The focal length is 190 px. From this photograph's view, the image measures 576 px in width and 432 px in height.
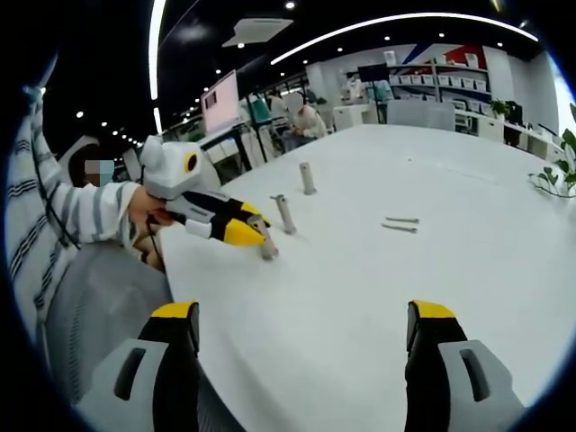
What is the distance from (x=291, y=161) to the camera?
24.97 inches

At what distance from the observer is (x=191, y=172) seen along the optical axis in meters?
0.214

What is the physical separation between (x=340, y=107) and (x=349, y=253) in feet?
11.515

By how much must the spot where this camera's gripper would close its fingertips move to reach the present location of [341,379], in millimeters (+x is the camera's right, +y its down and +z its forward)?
(32, 70, -12)

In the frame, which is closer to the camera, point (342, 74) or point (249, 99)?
point (249, 99)

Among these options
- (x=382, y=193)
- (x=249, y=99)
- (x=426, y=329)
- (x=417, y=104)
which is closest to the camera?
(x=426, y=329)

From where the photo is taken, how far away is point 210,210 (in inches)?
9.96

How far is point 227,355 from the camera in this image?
0.490ft

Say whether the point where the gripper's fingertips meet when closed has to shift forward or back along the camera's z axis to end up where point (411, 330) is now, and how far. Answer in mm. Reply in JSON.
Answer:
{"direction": "back", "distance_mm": 50}

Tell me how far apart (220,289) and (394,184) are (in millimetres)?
360

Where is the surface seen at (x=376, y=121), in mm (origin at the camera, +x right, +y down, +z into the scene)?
(1596, -1999, 3243)

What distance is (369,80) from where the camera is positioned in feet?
9.208

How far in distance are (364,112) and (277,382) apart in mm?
4050

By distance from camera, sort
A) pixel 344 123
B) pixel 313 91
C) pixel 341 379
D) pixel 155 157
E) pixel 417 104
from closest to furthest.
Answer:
pixel 341 379 < pixel 155 157 < pixel 417 104 < pixel 344 123 < pixel 313 91

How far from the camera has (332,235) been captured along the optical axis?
0.270m

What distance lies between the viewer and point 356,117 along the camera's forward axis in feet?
9.911

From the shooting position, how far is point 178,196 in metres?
0.208

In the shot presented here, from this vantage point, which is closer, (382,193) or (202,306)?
(202,306)

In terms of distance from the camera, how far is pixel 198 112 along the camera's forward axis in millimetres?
4368

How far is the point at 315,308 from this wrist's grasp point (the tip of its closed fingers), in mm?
65

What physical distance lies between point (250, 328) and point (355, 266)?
138mm

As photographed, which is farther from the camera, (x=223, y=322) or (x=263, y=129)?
(x=263, y=129)

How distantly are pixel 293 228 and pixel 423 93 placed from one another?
17.141ft

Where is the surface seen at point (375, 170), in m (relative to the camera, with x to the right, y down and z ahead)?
(0.187, -0.119, 0.420)

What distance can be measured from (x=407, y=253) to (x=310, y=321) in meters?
0.140

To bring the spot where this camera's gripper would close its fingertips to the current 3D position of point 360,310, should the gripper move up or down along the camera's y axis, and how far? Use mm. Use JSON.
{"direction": "down", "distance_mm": 27}

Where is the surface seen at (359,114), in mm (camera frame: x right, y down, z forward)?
(1169, -1985, 3071)
